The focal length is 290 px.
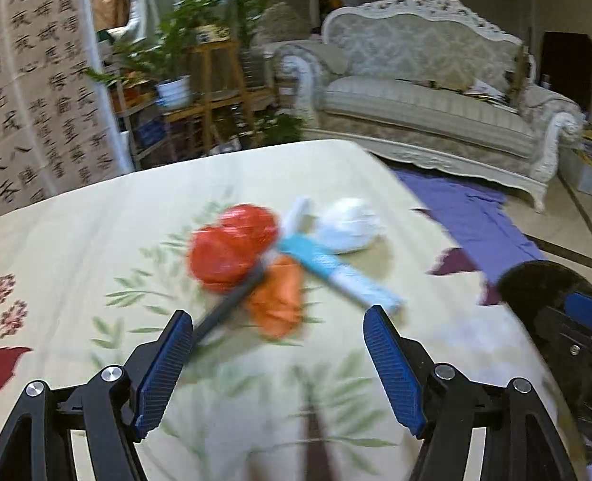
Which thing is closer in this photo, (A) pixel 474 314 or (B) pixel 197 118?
(A) pixel 474 314

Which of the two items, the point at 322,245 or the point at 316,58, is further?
the point at 316,58

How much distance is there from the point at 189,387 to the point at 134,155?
1.396 m

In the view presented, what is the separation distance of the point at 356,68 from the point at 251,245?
210.7 centimetres

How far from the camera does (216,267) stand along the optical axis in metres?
0.168

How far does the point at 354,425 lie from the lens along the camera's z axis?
0.124 meters

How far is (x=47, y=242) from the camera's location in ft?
0.789

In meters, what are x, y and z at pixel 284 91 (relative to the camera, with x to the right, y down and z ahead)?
(-0.096, -1.403, 2.508)

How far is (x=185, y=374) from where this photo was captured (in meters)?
0.146

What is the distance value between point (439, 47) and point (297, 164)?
6.508 ft

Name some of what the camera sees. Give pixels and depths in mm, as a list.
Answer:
- worktop (50, 244): 238 mm

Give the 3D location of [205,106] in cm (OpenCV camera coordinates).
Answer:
(-38.9, -59.0, 114.9)

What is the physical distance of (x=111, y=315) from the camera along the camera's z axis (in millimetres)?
175

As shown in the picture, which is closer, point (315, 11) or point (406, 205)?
point (406, 205)

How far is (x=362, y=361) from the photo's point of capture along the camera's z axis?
5.98 inches

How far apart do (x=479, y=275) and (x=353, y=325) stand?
111 millimetres

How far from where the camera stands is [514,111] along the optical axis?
119.2 centimetres

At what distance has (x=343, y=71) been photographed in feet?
5.550
